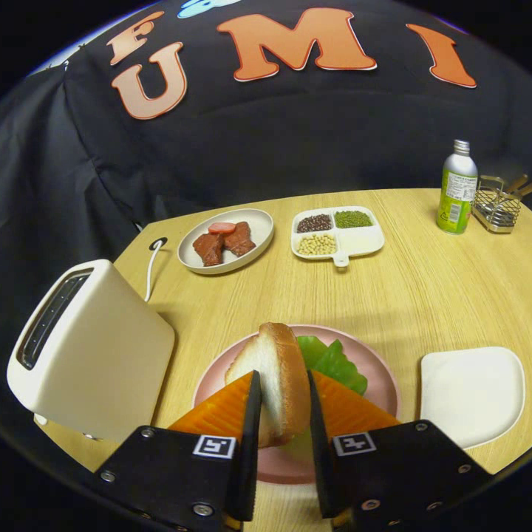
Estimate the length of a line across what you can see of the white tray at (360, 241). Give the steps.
True size ≈ 16.4 cm
Edge pixels: (290, 241), (382, 232)
Size in pixels = √((382 − 290)² + (241 − 232)²) = 92 px
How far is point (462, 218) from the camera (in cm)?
33.1
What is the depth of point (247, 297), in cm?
35.1
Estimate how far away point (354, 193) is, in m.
0.562
